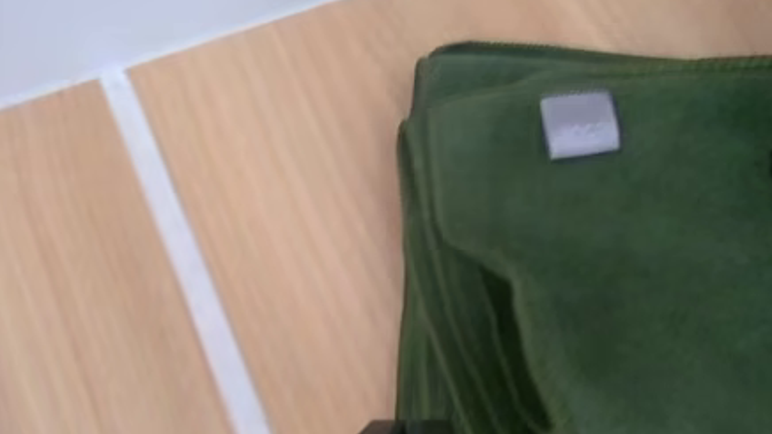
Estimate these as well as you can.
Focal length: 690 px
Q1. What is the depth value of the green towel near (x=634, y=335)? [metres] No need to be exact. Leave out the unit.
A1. 0.27

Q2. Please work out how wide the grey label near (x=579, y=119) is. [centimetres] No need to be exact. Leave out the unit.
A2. 3

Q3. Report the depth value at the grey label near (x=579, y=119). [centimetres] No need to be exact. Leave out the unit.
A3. 29

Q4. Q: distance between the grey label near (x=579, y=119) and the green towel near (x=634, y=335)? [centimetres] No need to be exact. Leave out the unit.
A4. 9

